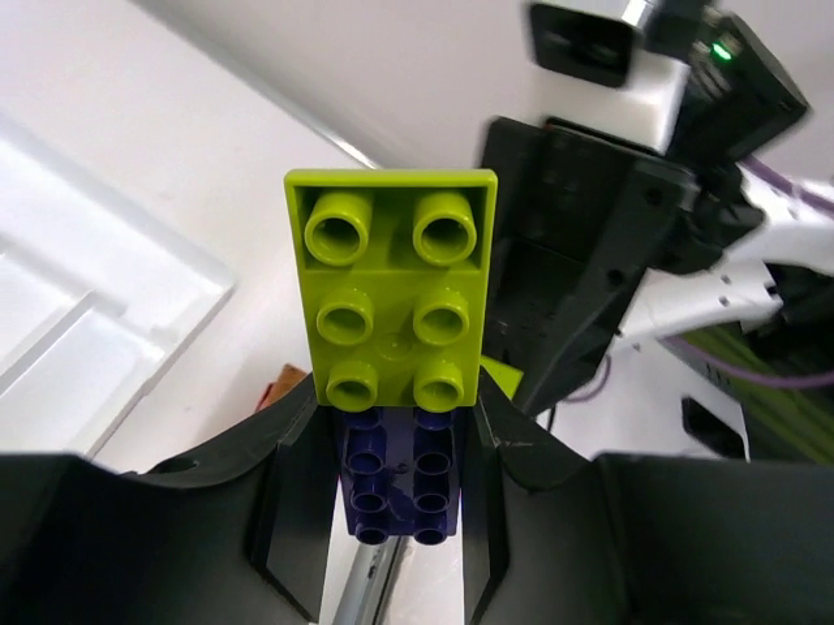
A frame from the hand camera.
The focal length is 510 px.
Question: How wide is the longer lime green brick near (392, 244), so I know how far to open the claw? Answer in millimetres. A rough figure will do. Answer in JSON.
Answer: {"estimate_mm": 33}

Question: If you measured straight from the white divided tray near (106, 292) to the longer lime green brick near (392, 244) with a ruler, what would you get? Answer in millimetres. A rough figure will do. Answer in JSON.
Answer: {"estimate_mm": 460}

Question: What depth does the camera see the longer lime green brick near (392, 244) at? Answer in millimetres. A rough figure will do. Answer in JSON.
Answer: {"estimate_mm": 85}

